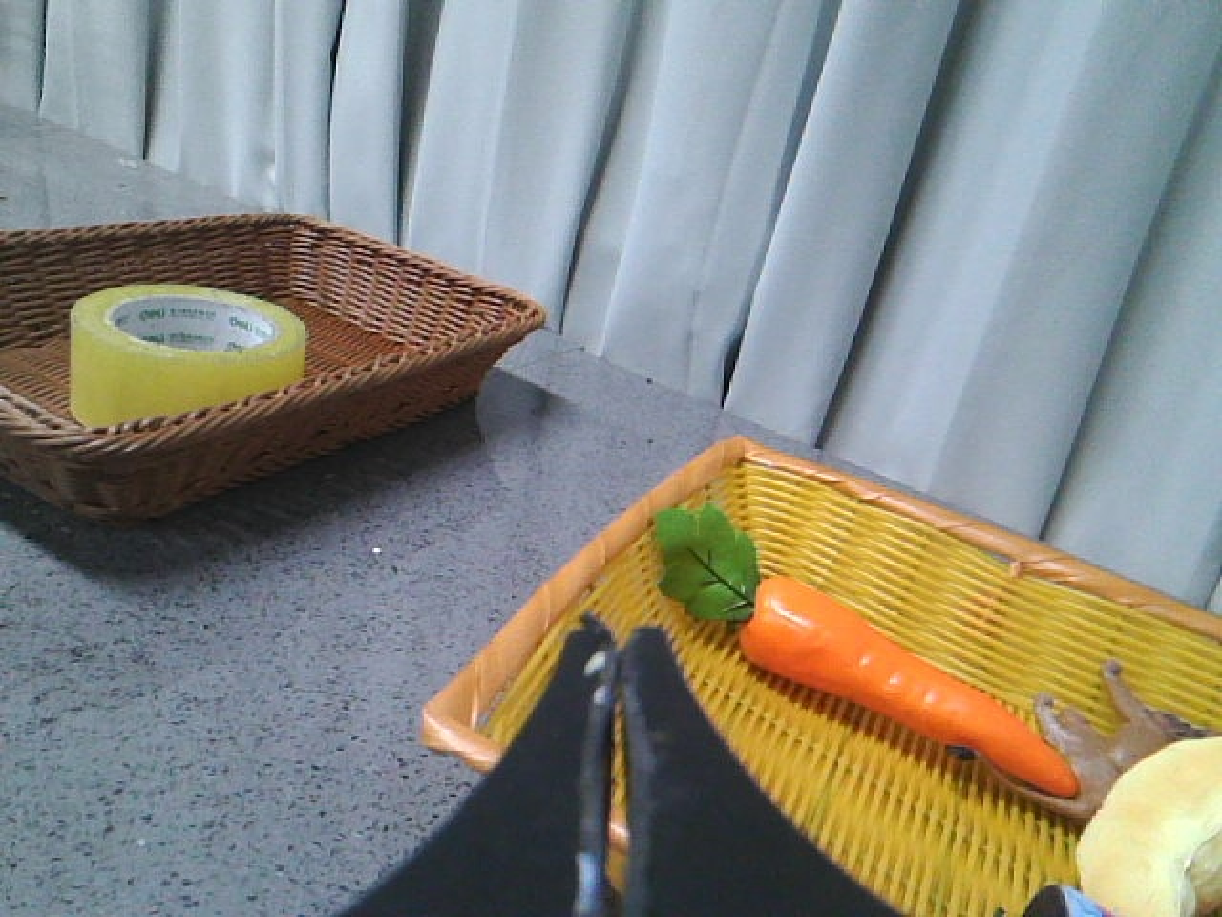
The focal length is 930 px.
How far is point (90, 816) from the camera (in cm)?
28.2
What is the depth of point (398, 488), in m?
0.50
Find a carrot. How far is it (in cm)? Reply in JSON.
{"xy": [799, 635], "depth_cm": 39.0}
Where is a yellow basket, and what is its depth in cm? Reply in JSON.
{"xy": [990, 602], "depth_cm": 44.1}
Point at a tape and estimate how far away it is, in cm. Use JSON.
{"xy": [159, 348], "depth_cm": 43.3}
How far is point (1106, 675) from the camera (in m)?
0.41
